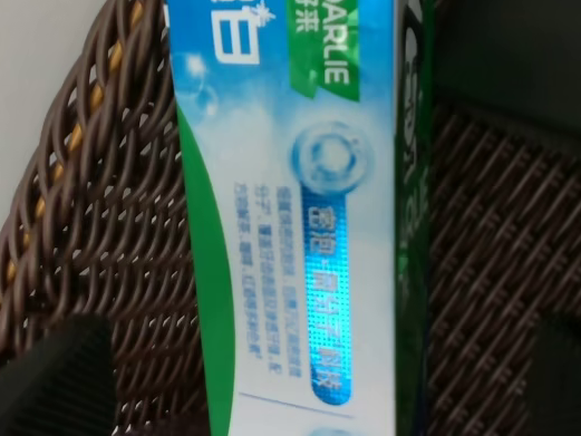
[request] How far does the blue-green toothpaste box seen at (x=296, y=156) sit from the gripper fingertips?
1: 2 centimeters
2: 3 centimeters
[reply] 2
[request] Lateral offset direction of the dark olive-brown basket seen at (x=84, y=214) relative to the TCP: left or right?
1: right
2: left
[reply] 2
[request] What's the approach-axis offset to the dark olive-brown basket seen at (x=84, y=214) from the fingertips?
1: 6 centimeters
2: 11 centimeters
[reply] 1
